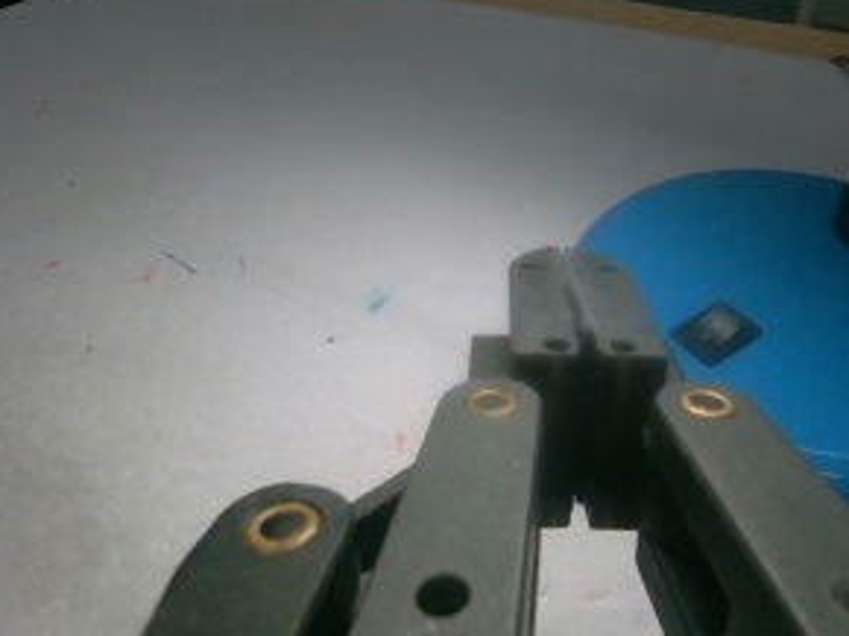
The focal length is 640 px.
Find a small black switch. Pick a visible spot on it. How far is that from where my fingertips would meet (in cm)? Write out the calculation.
Where the fingertips would meet: pixel (561, 321), depth ≈ 11.2 cm
Small black switch: pixel (712, 332), depth ≈ 17.5 cm
Ahead = object depth - fingertip depth = 17.5 - 11.2 = 6.3 cm
Right of the fingertips ≈ 4.7 cm
Down from the fingertips ≈ 0.7 cm
Total distance = sqrt(ahead^2 + right^2 + down^2) = sqrt(6.3^2 + 4.7^2 + 0.7^2) = 7.9 cm
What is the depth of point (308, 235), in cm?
26.0
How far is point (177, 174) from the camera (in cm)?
29.9
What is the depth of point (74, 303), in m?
0.235
